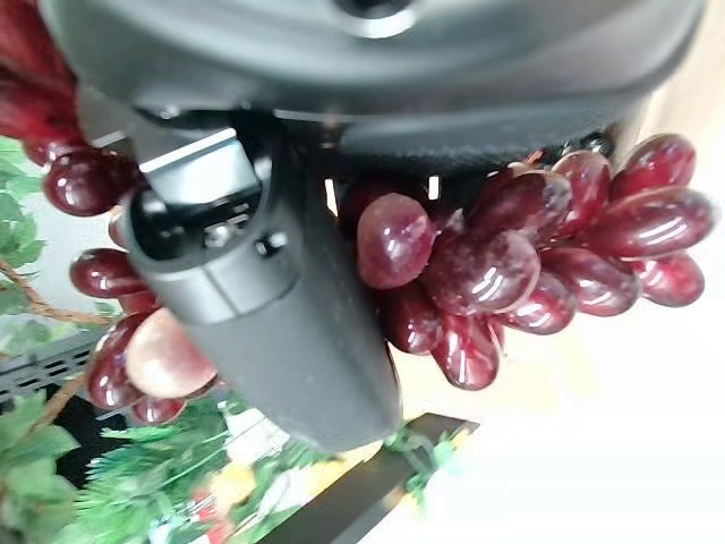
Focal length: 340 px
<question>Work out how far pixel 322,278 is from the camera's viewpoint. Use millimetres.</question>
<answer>64</answer>
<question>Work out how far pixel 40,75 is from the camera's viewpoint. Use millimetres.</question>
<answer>78</answer>
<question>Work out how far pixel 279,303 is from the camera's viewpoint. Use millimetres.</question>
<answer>57</answer>
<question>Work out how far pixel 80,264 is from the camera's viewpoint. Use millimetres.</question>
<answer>105</answer>
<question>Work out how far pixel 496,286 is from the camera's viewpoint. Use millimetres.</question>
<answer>75</answer>
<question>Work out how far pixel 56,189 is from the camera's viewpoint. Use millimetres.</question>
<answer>82</answer>
